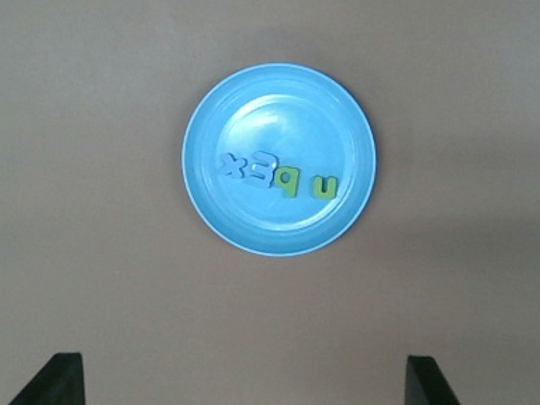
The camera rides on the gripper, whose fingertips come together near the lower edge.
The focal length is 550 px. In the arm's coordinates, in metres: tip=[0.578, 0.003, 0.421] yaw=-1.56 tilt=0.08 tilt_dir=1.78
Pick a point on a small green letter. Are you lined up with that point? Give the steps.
Small green letter: at (284, 175)
Going straight down, the gripper lands at: (301, 197)
Gap right in the picture: about -0.018 m
Gap up in the picture: about 0.024 m
Picture right, in the arm's axes = (cos(yaw), sin(yaw)) = (cos(-1.56), sin(-1.56)) = (0.011, -1.000)
Picture up, in the arm's axes = (-sin(yaw), cos(yaw)) = (1.000, 0.011)
Move = gap right * picture right + gap up * picture up = -0.018 * (0.011, -1.000) + 0.024 * (1.000, 0.011) = (0.024, 0.018) m
Goal = tip + move = (0.578, 0.003) + (0.024, 0.018) = (0.602, 0.021) m
Distance to move = sqrt(0.024^2 + 0.018^2) = 0.030 m
Lined up (within 0.02 m)? 0.030 >= 0.02, so no
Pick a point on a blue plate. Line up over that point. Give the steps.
Blue plate: at (279, 142)
Going straight down, the gripper lands at: (301, 197)
Gap right in the picture: about -0.023 m
Gap up in the picture: about 0.058 m
Picture right, in the arm's axes = (cos(yaw), sin(yaw)) = (cos(-1.56), sin(-1.56)) = (0.011, -1.000)
Picture up, in the arm's axes = (-sin(yaw), cos(yaw)) = (1.000, 0.011)
Move = gap right * picture right + gap up * picture up = -0.023 * (0.011, -1.000) + 0.058 * (1.000, 0.011) = (0.058, 0.024) m
Goal = tip + move = (0.578, 0.003) + (0.058, 0.024) = (0.636, 0.027) m
Distance to move = sqrt(0.058^2 + 0.024^2) = 0.063 m
Lined up already (within 0.02 m)? 0.063 >= 0.02, so no
